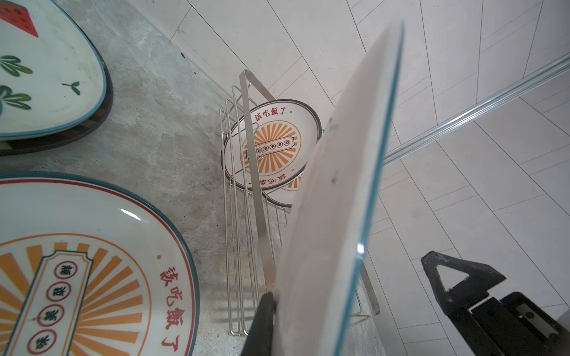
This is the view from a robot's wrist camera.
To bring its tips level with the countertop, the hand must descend 16.3 cm.
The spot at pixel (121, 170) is 0.0 cm above the countertop.
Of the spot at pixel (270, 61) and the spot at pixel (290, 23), the spot at pixel (270, 61) is lower.
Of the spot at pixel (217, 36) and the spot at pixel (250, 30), the spot at pixel (250, 30) is higher.
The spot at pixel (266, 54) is 12.4 cm above the countertop.
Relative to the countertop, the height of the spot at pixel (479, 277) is 25.8 cm.
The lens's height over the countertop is 23.0 cm.
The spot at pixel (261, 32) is 14.7 cm above the countertop.
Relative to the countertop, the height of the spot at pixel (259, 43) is 12.8 cm.
